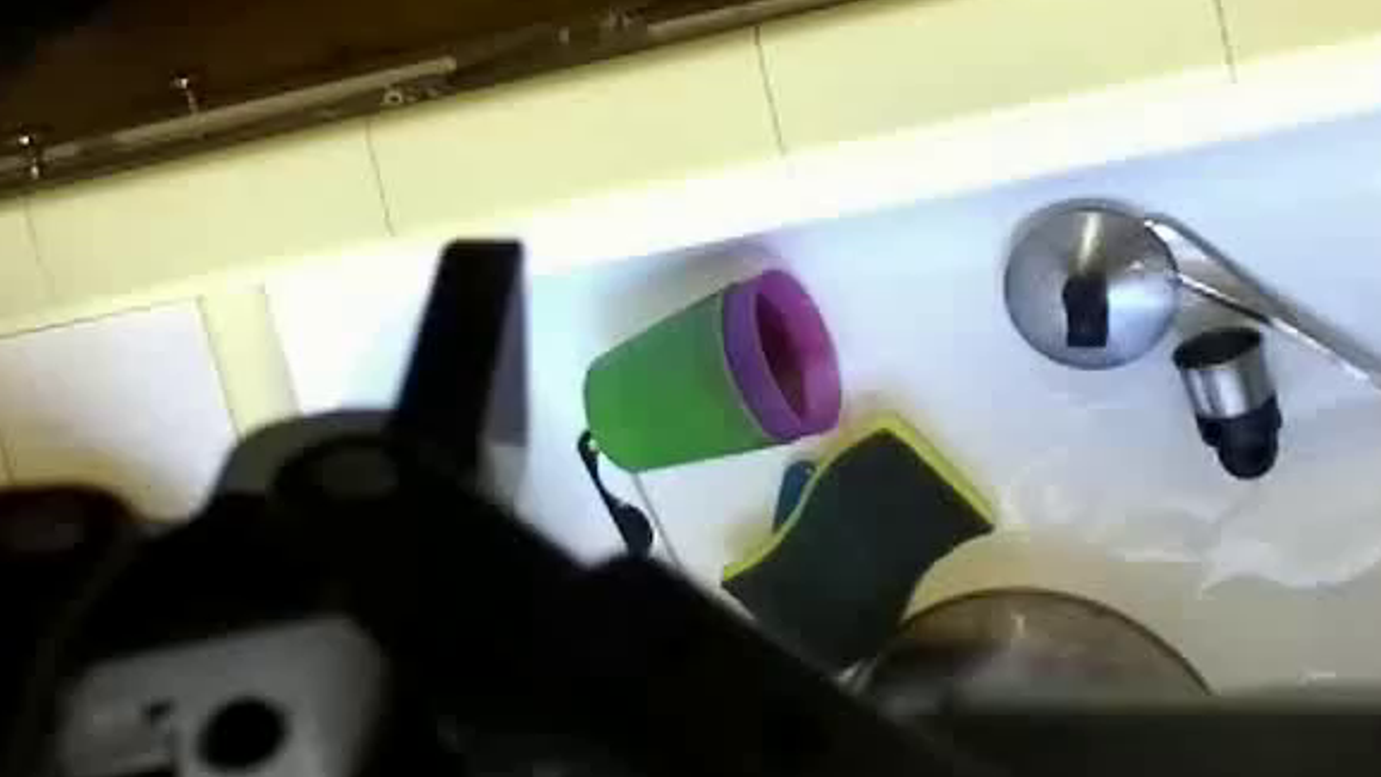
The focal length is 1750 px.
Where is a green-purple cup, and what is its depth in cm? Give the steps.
Location: (717, 374)
Edges: (588, 433), (830, 336)
Apparent span = √((830 - 588)² + (433 - 336)²) = 261 px
Physical span ≈ 11.9 cm
Depth = focal length · physical span / apparent span = 1750 · 11.9 / 261 = 79.8 cm
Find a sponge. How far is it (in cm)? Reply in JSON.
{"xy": [858, 543], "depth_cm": 81.0}
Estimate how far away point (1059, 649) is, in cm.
77.2
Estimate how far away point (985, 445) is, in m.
0.808
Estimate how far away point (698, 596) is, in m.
0.096
